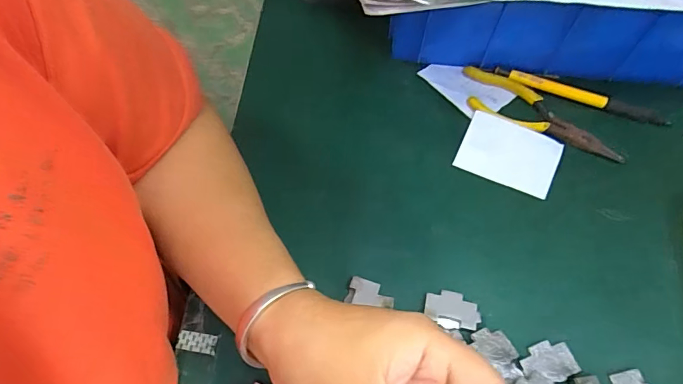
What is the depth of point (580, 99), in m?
0.35
